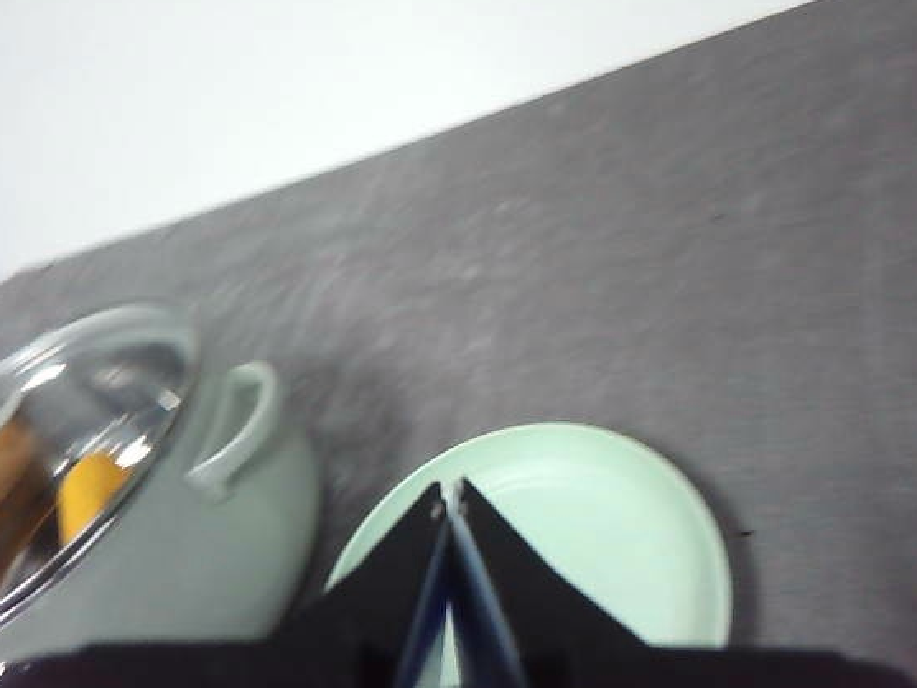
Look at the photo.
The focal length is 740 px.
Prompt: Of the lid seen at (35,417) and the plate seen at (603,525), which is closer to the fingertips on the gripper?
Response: plate

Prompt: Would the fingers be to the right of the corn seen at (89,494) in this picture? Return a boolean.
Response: True

